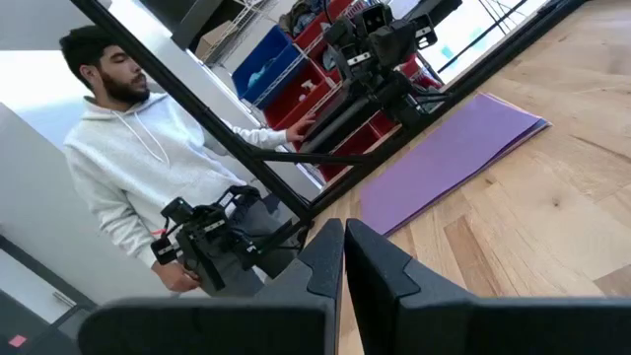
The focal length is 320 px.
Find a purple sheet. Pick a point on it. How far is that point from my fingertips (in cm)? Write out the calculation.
Where the fingertips would meet: pixel (348, 233), depth ≈ 10.9 cm
Purple sheet: pixel (489, 127), depth ≈ 49.9 cm
Ahead = object depth - fingertip depth = 49.9 - 10.9 = 39.0 cm
Right of the fingertips ≈ 25.9 cm
Down from the fingertips ≈ -9.9 cm
Distance = sqrt(ahead^2 + right^2 + down^2) = sqrt(39.0^2 + 25.9^2 + (-9.9)^2) = 47.9 cm
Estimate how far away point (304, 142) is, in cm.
120.6
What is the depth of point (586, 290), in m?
0.229
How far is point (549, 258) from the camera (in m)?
0.267
